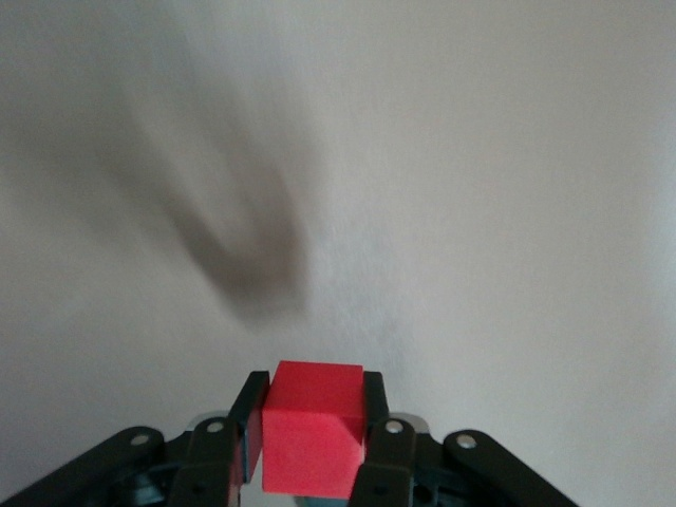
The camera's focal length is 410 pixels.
From the camera's viewpoint, the closer of pixel (55, 225) and pixel (108, 357) is pixel (55, 225).
From where the picture was taken, pixel (165, 17) is about 166 millimeters away.
Along the camera's viewing axis, pixel (498, 117) is 209 millimeters out.
From the lens, pixel (418, 378) is about 262 millimeters away.
Taking depth into account, pixel (498, 117) and pixel (418, 378) are 161 millimeters apart.
The z-distance from the camera to pixel (273, 324) is 230 millimeters.
